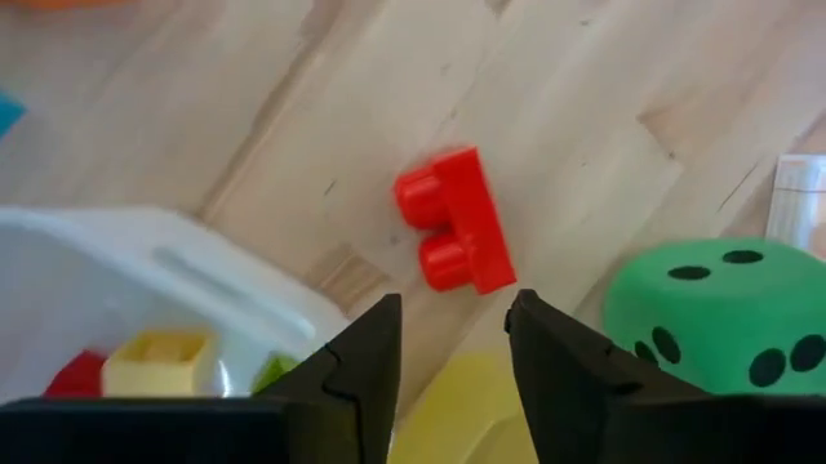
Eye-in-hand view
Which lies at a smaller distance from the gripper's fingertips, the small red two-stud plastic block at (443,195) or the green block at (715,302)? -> small red two-stud plastic block
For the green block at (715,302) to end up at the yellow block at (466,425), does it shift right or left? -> left
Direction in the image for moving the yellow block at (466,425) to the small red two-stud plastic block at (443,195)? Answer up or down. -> up
